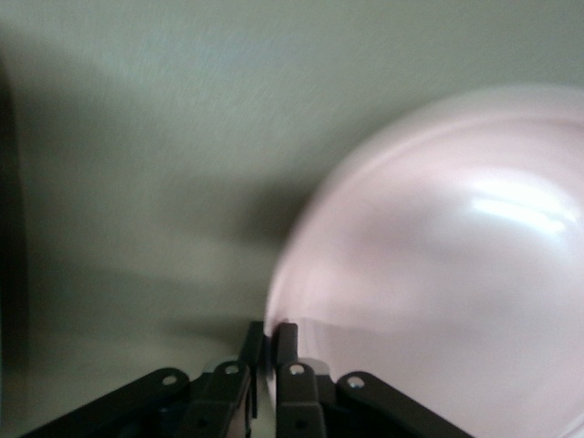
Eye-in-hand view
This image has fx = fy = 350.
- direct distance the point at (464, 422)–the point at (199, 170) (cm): 19.2
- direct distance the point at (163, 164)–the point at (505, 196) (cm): 15.6
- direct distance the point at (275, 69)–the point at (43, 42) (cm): 10.0
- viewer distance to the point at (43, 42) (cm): 15.1
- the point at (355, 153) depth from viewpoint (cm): 15.9
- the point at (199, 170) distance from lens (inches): 6.3
